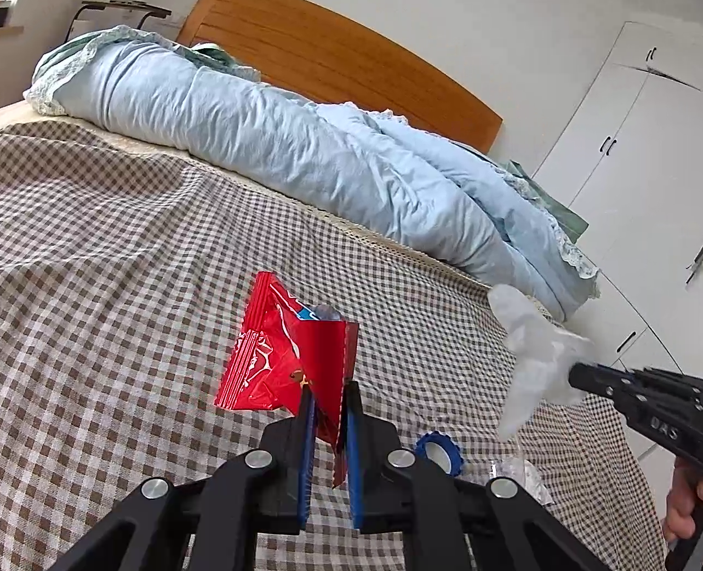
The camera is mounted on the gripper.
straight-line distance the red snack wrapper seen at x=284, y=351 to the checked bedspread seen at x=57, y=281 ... 8.2 inches
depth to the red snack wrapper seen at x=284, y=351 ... 5.0 inches
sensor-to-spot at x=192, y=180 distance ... 17.4 inches
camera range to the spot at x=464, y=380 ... 16.6 inches
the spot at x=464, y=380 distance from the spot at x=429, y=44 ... 68.5 inches
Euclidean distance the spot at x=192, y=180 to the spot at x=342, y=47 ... 53.6 inches
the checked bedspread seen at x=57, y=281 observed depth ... 7.3 inches
